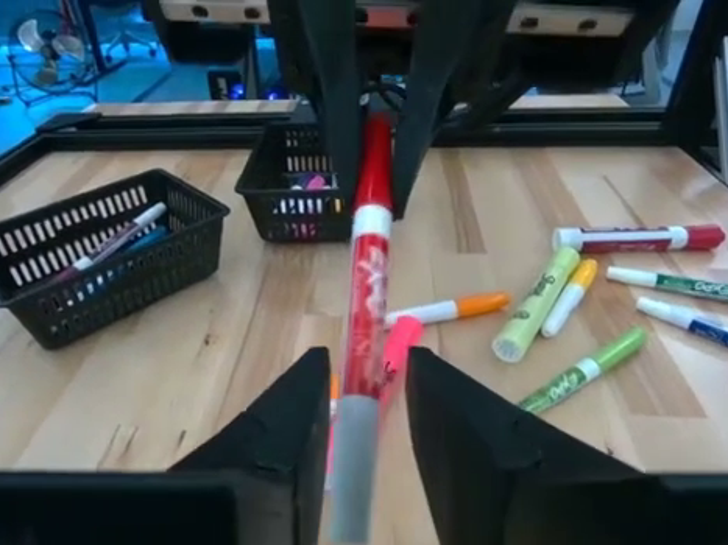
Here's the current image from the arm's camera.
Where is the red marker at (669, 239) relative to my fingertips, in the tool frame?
right 0.241 metres, down 0.038 metres and forward 0.260 metres
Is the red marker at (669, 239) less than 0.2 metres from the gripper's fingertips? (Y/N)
N
